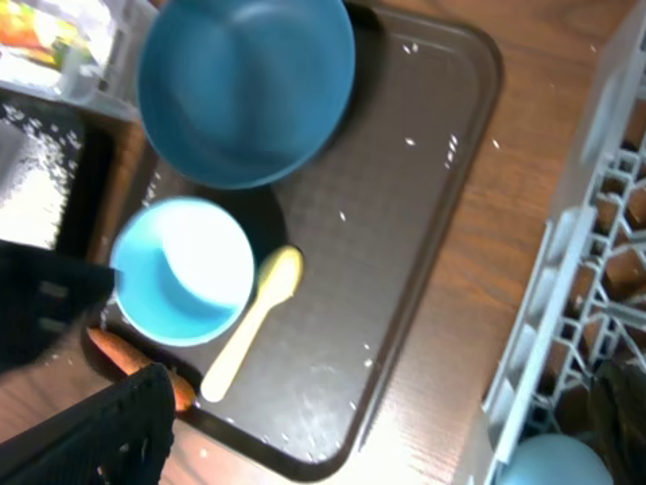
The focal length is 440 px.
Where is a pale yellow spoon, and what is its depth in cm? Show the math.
Position in the image: (280, 271)
Opposite edges: (215, 401), (293, 247)
Apparent size = √((293 − 215)² + (401 − 247)²) = 173 px
Actual size ≈ 16.0 cm
Distance = focal length × actual size ÷ apparent size = 440 × 16.0 ÷ 173 = 40.7 cm
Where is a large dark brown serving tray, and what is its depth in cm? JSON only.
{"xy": [358, 209], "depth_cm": 38.2}
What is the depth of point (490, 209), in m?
0.361
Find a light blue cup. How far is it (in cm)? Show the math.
Position in the image: (182, 262)
Opposite edges: (150, 206), (215, 336)
Apparent size = √((215 − 150)² + (336 − 206)²) = 145 px
Actual size ≈ 12.8 cm
Distance = focal length × actual size ÷ apparent size = 440 × 12.8 ÷ 145 = 38.8 cm
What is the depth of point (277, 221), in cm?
39.8
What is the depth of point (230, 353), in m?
0.399
